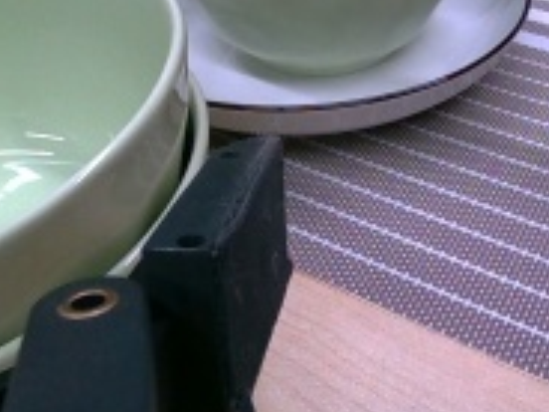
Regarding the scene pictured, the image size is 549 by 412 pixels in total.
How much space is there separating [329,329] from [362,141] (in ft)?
0.260

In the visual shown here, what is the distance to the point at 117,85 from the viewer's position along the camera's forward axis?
0.172 meters

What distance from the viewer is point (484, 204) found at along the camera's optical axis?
0.203 metres

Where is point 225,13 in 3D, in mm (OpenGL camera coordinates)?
(-16, 66, -223)

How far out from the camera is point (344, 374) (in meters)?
0.168

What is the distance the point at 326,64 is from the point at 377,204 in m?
0.057

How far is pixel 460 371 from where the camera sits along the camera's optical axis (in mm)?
163

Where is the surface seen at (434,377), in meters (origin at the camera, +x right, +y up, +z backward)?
(0.041, -0.044, -0.164)

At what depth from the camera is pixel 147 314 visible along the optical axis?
67mm

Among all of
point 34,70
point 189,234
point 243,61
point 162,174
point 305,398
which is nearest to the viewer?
point 189,234

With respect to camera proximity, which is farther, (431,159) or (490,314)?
(431,159)

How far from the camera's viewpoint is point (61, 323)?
0.066 meters

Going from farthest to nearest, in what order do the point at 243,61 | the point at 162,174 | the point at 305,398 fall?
1. the point at 243,61
2. the point at 305,398
3. the point at 162,174

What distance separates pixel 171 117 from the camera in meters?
0.121

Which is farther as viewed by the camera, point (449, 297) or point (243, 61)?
point (243, 61)

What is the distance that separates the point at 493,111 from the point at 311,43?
0.246 feet

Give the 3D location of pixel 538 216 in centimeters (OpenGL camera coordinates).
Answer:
(8.4, -0.4, -19.7)

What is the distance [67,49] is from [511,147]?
0.145 m

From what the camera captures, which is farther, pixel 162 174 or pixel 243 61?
pixel 243 61

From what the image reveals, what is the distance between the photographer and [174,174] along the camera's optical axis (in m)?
0.111

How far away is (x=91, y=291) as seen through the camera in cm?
7.1

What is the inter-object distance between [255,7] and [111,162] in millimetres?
120

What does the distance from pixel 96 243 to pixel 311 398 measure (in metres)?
0.078
